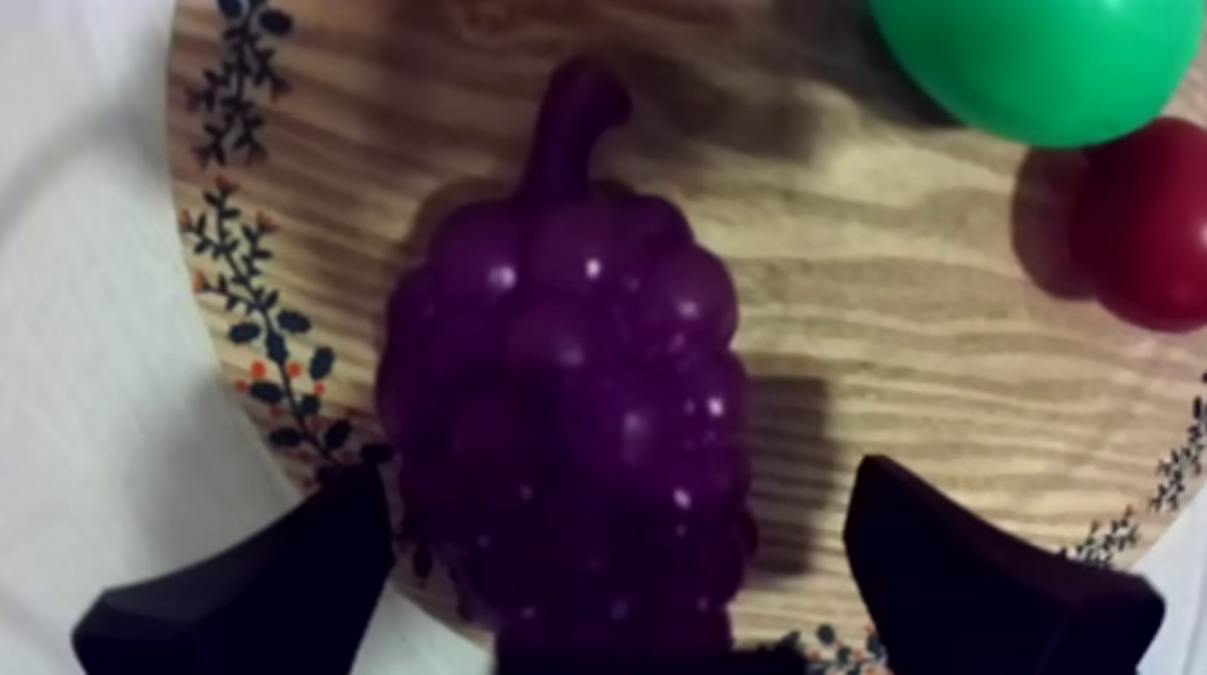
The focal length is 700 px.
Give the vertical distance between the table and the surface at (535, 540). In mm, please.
55 mm
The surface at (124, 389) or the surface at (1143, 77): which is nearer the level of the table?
the surface at (124, 389)
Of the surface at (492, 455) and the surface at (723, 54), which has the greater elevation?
the surface at (492, 455)
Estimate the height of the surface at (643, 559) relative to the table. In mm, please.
55 mm
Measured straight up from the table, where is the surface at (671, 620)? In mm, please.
57 mm
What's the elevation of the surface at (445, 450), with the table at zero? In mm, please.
46 mm
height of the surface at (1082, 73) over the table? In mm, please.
56 mm
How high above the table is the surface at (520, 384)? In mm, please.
49 mm
